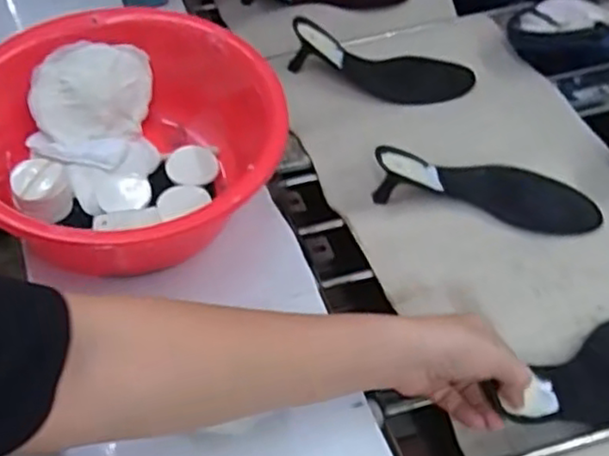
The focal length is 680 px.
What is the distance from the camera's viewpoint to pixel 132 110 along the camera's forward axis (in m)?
0.67

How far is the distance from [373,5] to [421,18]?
0.230ft

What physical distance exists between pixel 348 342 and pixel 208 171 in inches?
9.78

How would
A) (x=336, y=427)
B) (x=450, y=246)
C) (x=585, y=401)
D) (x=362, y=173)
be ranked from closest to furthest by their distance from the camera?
(x=336, y=427) → (x=585, y=401) → (x=450, y=246) → (x=362, y=173)

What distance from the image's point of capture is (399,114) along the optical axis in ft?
2.65

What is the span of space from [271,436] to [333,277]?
20.3 cm

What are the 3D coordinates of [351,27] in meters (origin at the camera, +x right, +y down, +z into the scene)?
(0.052, -0.257, 0.910)

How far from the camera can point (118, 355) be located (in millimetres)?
368

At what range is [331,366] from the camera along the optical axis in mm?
443

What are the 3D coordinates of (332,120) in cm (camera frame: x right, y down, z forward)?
(2.5, -12.0, 79.0)

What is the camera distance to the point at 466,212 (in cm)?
70.9

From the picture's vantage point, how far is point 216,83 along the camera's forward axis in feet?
2.17

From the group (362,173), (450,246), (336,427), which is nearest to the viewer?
(336,427)

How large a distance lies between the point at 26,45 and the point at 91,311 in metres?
0.35

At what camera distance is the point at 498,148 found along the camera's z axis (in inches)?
30.55

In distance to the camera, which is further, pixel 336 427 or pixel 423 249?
pixel 423 249

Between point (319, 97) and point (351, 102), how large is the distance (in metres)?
0.04

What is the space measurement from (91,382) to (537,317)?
1.376 ft

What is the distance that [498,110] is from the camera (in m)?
0.82

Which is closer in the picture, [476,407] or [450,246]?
[476,407]

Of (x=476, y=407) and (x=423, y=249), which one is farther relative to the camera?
(x=423, y=249)

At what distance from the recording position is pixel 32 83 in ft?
2.02

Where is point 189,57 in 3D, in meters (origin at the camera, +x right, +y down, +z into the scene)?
(-0.119, -0.170, 0.674)
